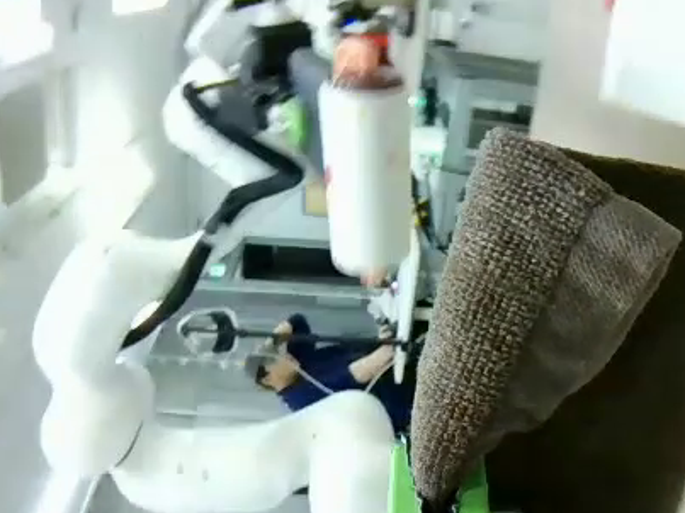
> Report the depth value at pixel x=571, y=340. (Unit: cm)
Around 11 centimetres.
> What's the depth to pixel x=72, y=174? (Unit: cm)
The camera is 313 centimetres from pixel x=72, y=174.
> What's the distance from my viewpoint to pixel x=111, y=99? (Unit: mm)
Roughly 3554 millimetres.
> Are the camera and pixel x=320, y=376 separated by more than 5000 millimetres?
no
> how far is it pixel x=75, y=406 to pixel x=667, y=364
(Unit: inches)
That's roughly 27 inches.
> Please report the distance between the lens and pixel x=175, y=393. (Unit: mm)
Roughly 4409 millimetres.
